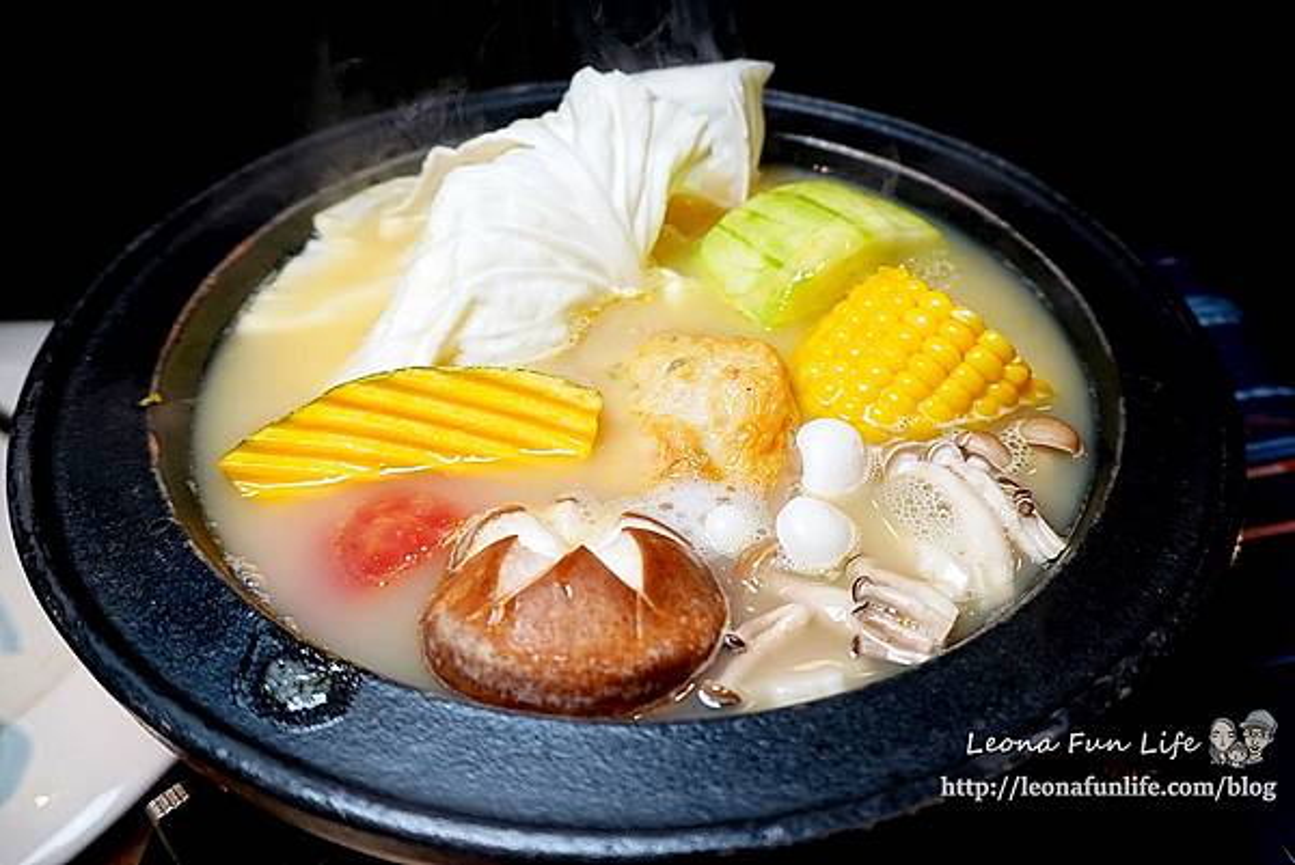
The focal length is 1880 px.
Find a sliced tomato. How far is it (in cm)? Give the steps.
Location: (391, 536)
Edge pixels: (339, 559), (452, 507)
Span in pixels = √((452 − 339)² + (559 − 507)²) = 124 px
Real span ≈ 2.6 cm
Distance = focal length × real span / span in pixels = 1880 × 2.6 / 124 = 39.4 cm
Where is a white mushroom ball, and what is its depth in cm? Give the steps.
Location: (814, 533)
Edge pixels: (778, 514), (849, 553)
Span in pixels = √((849 − 778)² + (553 − 514)²) = 81 px
Real span ≈ 1.6 cm
Distance = focal length × real span / span in pixels = 1880 × 1.6 / 81 = 37.1 cm
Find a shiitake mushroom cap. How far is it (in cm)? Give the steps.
Location: (575, 630)
Edge pixels: (424, 641), (726, 618)
Span in pixels = √((726 − 424)² + (641 − 618)²) = 303 px
Real span ≈ 5.6 cm
Distance = focal length × real span / span in pixels = 1880 × 5.6 / 303 = 34.7 cm
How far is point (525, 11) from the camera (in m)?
0.565
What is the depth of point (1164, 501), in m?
0.375
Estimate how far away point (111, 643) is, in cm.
34.8
